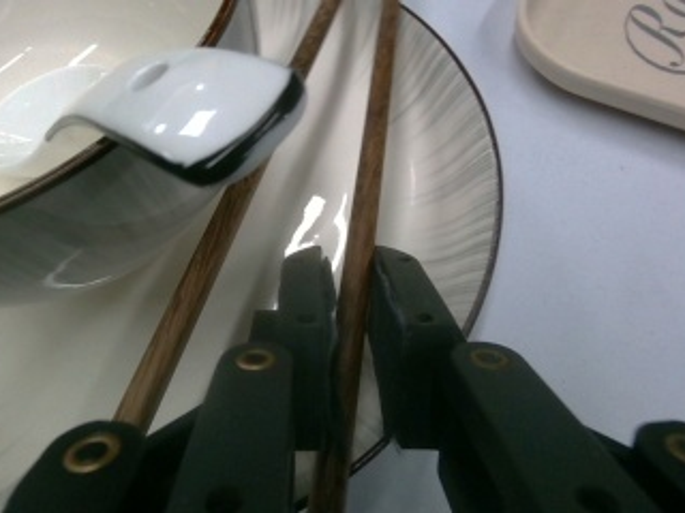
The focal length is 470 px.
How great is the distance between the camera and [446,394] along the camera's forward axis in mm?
68

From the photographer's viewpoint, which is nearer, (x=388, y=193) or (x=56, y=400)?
(x=56, y=400)

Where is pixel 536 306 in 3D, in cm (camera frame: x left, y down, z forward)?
(-5.3, 1.4, 13.3)

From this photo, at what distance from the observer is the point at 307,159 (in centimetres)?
14.8

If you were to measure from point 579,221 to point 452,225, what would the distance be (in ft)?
0.161

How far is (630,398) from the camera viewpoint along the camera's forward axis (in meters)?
0.122

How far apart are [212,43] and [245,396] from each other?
0.186ft

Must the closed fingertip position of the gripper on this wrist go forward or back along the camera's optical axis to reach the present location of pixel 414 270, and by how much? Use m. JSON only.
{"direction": "back", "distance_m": 0.021}

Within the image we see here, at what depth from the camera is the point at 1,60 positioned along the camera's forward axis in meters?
0.123

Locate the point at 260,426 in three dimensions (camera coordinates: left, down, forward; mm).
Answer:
(10, 20, 54)

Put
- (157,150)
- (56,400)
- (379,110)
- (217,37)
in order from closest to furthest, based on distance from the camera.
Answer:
(157,150), (217,37), (56,400), (379,110)

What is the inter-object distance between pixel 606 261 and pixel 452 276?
0.055m

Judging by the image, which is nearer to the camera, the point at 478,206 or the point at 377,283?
the point at 377,283

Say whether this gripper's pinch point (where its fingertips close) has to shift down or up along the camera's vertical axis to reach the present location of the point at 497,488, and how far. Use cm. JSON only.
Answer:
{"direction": "down", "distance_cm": 1.8}

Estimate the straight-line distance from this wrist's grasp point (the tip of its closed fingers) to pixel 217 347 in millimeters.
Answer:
36

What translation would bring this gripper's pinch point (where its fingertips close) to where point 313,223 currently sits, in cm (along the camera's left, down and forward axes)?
(0.8, -1.7, 2.4)

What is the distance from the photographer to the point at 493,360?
7.0 centimetres

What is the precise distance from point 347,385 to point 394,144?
0.277 ft

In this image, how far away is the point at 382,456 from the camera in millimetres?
115

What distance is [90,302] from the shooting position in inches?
4.91

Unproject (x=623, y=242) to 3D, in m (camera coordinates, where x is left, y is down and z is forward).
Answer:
(-0.081, -0.004, 0.142)

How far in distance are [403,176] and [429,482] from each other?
82 millimetres

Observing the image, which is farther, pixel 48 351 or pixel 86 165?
pixel 48 351

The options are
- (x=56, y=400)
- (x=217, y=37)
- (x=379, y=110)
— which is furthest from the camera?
(x=379, y=110)

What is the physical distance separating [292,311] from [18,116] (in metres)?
0.107

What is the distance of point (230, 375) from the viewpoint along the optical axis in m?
0.064

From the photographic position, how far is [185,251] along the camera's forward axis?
13.3 centimetres
